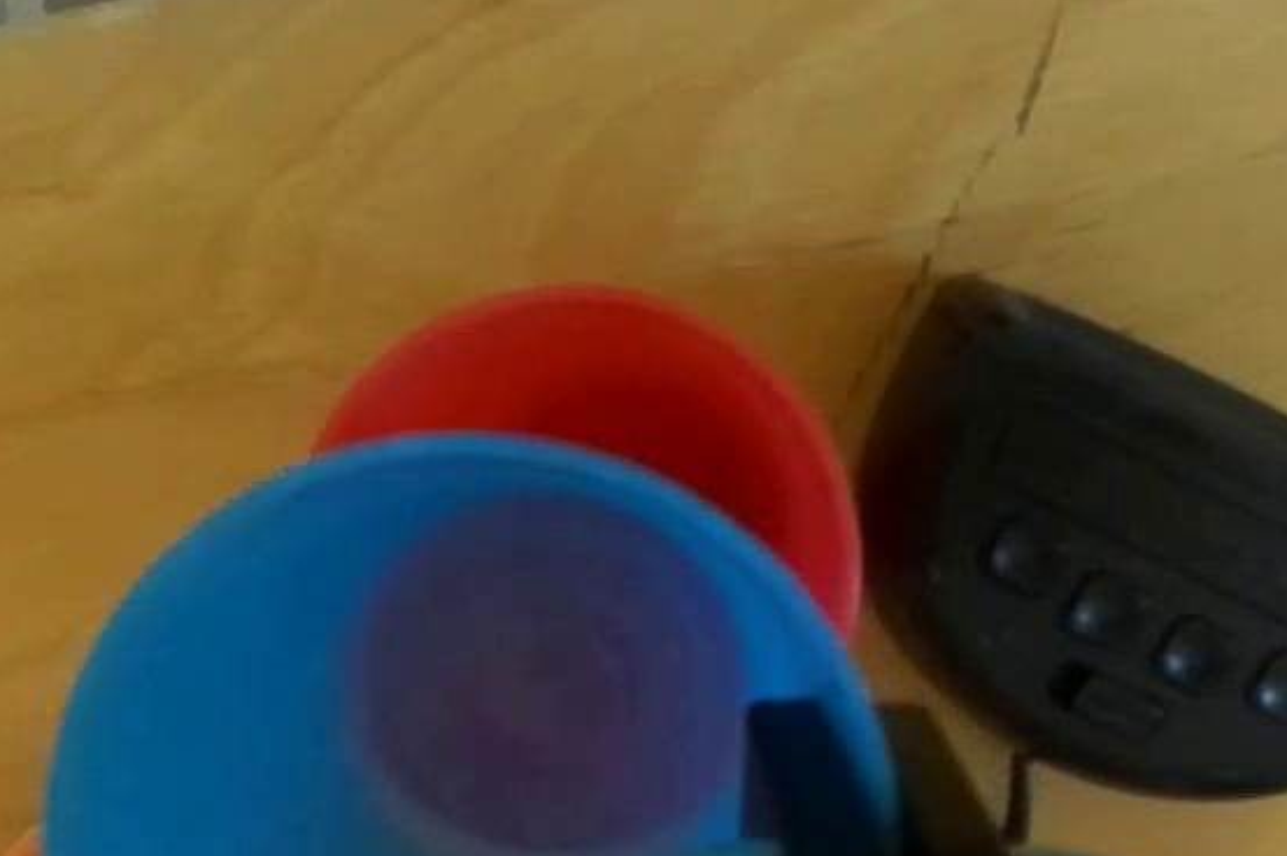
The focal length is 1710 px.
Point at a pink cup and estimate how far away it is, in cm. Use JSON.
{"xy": [627, 364], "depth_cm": 22.2}
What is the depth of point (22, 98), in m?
0.31
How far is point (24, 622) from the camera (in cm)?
32.4
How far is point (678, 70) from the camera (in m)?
0.29
